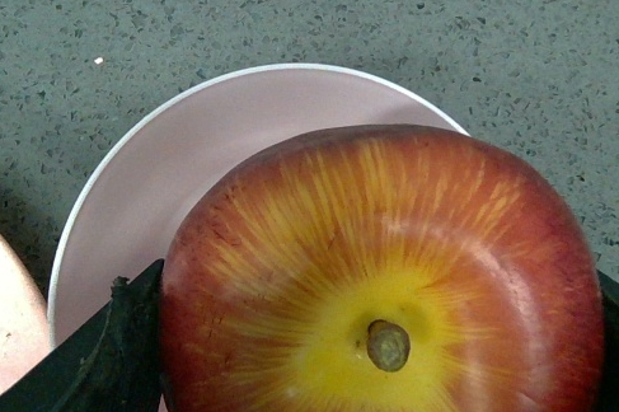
### Quick one: the apple relative to the gripper fingertips, in cm, axes x right, y up, z backward?
(-0.1, 0.0, 3.0)

